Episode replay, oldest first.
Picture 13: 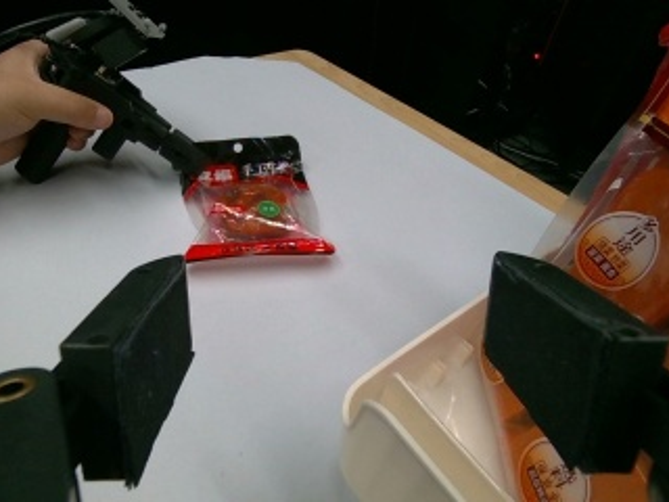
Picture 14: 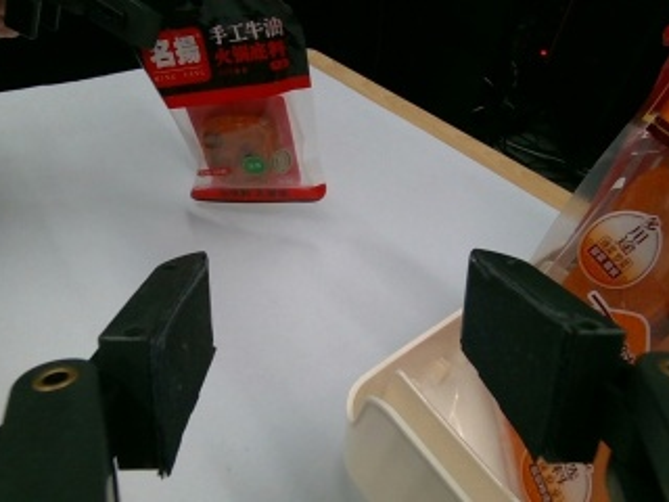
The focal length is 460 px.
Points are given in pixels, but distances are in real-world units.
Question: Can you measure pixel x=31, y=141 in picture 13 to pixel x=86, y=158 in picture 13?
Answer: Around 6.0 centimetres.

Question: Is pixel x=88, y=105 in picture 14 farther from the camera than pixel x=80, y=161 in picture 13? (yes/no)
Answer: Yes.

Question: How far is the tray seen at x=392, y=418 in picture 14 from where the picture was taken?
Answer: Around 16.6 centimetres.

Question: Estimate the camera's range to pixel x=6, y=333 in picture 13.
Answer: Around 25.9 centimetres.

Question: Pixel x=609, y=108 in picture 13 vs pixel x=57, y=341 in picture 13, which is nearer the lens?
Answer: Pixel x=57, y=341 in picture 13.

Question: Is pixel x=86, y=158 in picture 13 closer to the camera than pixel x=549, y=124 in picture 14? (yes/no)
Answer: Yes.

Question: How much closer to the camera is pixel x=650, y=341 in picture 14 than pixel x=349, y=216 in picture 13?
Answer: 20.4 centimetres.

